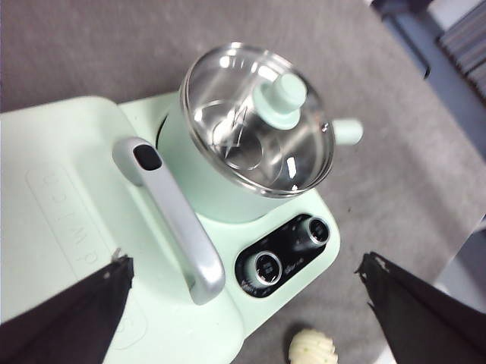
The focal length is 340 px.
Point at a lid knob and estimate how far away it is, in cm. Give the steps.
Pixel: (279, 98)
Edge pixels: (258, 114), (306, 92)
Size in the image = √((306 − 258)² + (114 − 92)²) = 53 px
Real size ≈ 4.3 cm
Distance from the camera = focal length × real size ÷ size in the image = 340 × 4.3 ÷ 53 = 27.6 cm
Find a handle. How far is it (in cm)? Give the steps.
Pixel: (139, 161)
Edge pixels: (127, 139), (216, 295)
Size in the image = √((216 − 127)² + (295 − 139)²) = 180 px
Real size ≈ 13.8 cm
Distance from the camera = focal length × real size ÷ size in the image = 340 × 13.8 ÷ 180 = 26.1 cm
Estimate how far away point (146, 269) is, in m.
0.266
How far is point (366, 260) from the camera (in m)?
0.119
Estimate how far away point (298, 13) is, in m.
0.692
